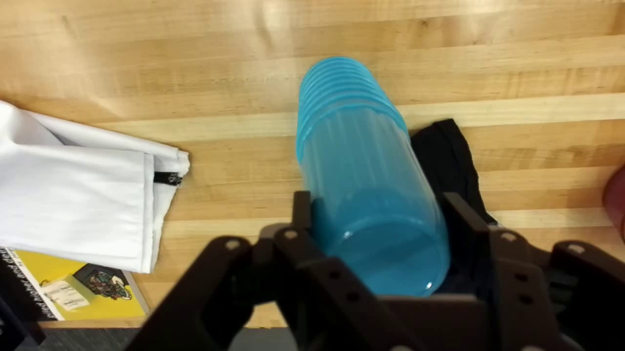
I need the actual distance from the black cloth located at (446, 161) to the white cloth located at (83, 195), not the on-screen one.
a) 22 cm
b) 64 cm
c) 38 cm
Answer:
c)
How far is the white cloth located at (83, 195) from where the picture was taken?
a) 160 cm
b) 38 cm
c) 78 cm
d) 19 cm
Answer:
b)
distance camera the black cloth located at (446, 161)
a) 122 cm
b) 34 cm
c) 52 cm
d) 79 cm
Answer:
b)
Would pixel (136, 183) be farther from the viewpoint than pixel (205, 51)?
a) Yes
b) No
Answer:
a)
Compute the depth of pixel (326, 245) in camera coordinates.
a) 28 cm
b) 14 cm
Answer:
b)
